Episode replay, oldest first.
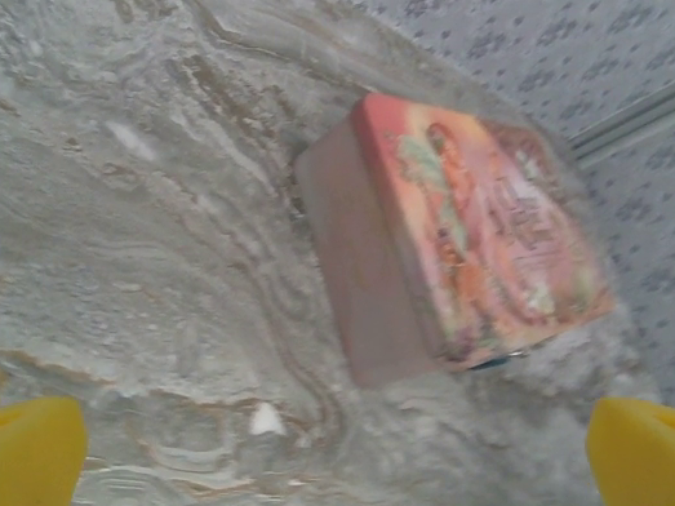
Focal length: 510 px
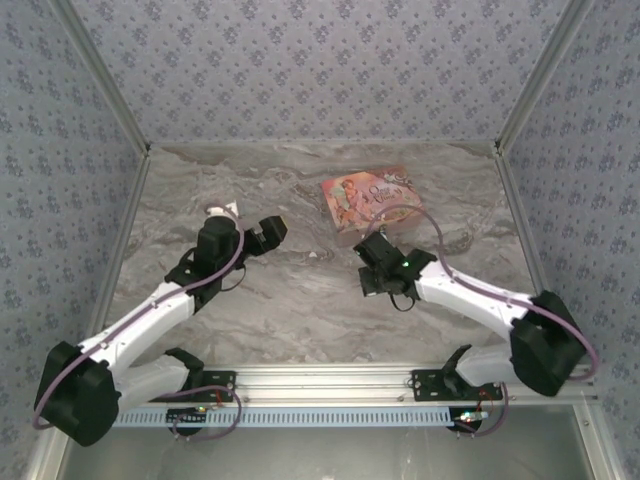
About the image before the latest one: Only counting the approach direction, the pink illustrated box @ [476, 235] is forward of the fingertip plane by 23.6 centimeters.
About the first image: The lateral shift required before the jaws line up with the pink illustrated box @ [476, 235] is 9.5 centimeters to the right.
